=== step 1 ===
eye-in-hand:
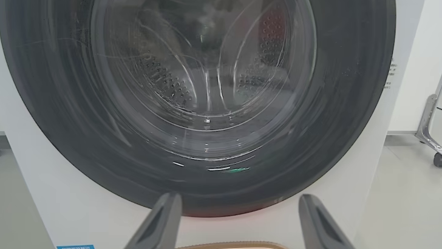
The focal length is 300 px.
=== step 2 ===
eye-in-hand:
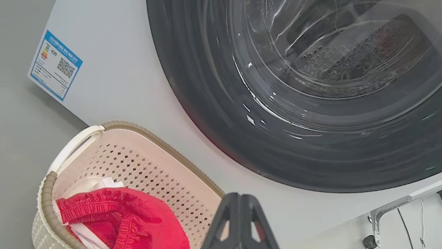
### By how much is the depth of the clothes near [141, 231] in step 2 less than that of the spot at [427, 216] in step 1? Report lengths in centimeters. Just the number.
38.3

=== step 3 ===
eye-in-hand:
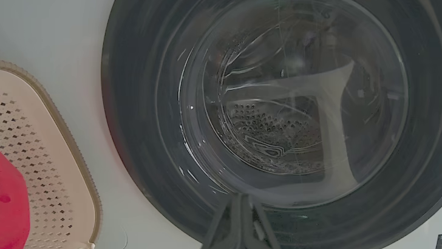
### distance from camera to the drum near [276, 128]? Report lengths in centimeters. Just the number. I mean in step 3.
42.2

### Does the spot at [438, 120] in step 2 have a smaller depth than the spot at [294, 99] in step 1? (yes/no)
yes

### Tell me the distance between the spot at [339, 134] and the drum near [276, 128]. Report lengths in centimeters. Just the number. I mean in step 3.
8.6

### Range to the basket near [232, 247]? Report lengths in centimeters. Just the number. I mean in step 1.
49.3

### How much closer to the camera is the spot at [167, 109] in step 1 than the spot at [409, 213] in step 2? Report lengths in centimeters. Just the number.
130.6

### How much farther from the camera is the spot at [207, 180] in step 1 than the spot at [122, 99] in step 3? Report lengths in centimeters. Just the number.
6.5

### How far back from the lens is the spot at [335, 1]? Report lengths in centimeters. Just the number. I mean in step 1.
35.0

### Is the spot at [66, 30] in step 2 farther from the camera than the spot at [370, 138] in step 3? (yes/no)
yes

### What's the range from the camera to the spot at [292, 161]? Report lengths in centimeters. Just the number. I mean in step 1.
41.9

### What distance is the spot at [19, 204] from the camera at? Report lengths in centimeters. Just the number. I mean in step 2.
41.9

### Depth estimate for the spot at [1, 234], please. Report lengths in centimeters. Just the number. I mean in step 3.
33.9

